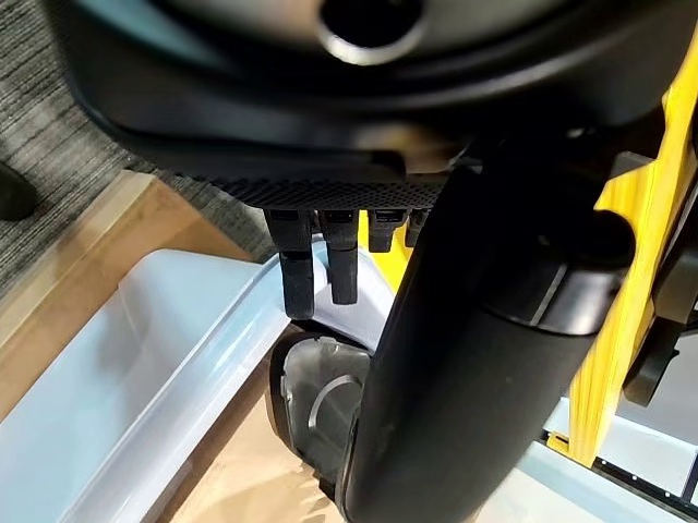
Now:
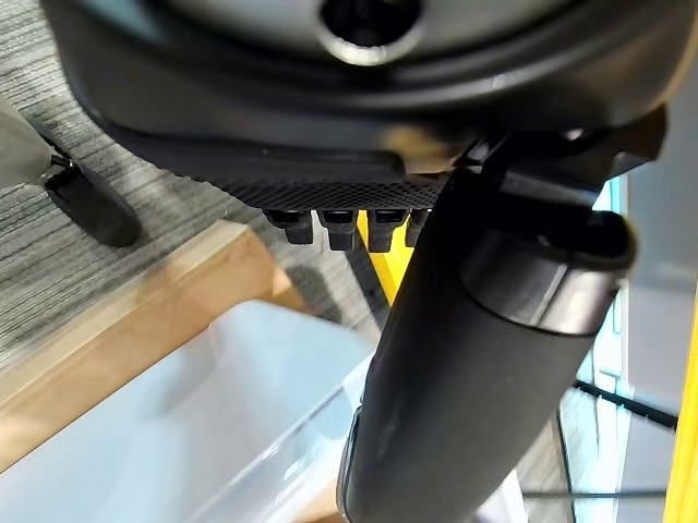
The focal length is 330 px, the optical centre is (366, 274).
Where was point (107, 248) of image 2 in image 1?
[6, 224]
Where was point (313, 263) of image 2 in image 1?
hidden
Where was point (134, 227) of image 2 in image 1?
[29, 194]
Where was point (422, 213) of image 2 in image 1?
on the gripper
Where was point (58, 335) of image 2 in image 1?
out of view
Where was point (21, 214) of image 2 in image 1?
out of view
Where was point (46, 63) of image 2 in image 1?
out of view
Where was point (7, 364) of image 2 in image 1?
out of view
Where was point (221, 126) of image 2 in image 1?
on the gripper
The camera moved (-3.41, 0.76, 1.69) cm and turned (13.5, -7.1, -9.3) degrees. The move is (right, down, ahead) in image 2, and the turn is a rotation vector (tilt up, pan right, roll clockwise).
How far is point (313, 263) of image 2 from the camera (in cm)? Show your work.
Match in image 1: hidden, so can't triangulate
Estimated depth ≈ 63.8 cm
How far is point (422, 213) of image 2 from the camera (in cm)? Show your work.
Match in image 1: it moves with the camera, so can't triangulate
Estimated depth ≈ 14.9 cm
